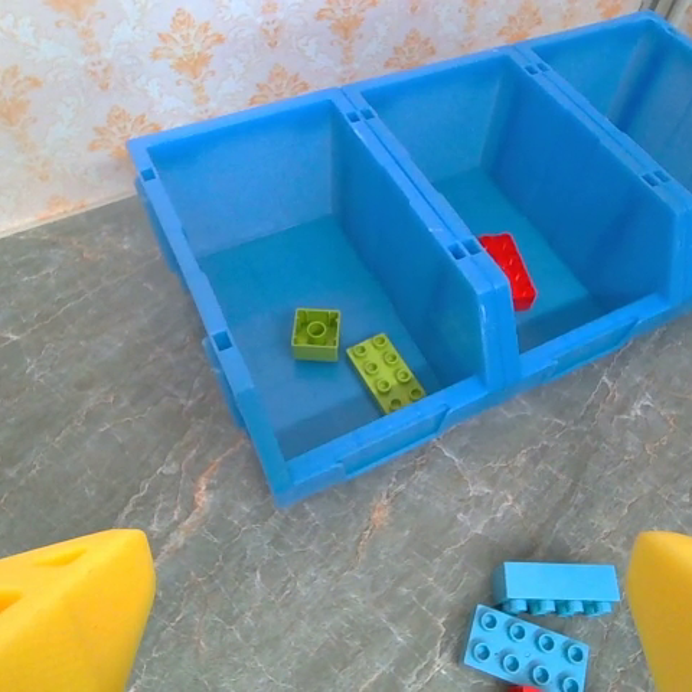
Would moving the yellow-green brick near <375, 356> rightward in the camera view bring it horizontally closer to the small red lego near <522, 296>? Yes.
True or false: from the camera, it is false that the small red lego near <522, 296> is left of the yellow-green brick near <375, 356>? True.
